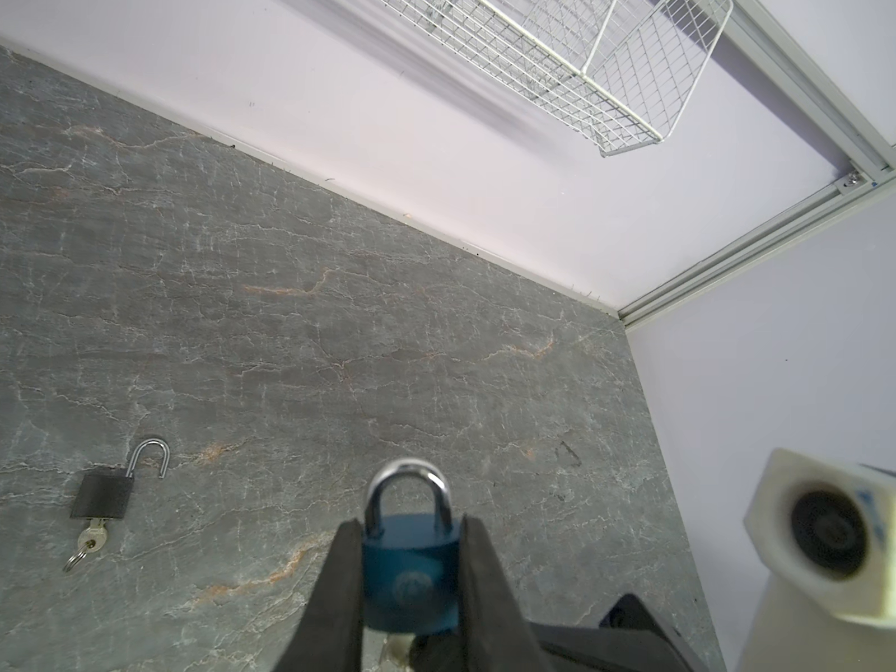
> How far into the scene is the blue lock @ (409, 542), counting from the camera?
8.2cm
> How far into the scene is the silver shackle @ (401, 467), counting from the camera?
8.9cm
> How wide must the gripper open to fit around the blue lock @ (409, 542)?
2.1cm
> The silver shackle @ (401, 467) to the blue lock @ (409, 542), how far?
1.5cm
